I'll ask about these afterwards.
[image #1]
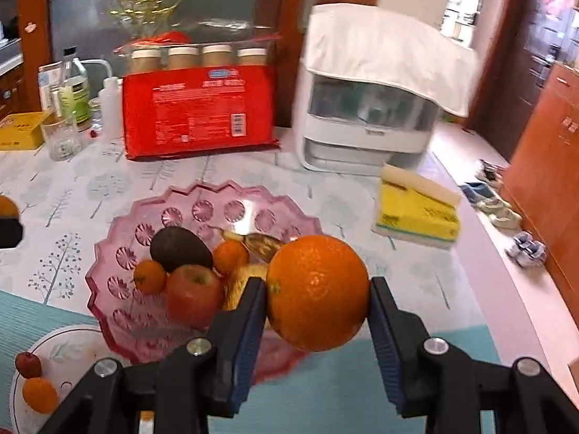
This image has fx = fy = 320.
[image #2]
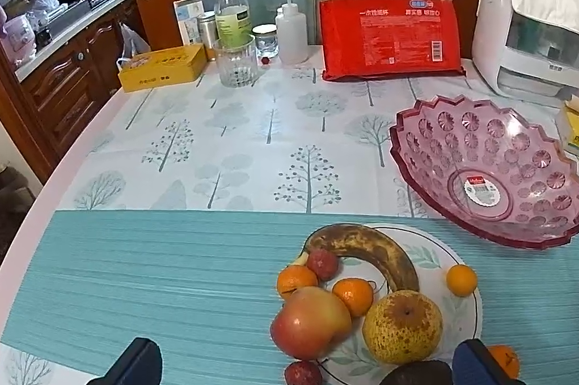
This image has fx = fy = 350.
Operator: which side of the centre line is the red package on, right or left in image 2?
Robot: Right.
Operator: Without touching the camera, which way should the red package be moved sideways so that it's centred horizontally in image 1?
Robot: Right.
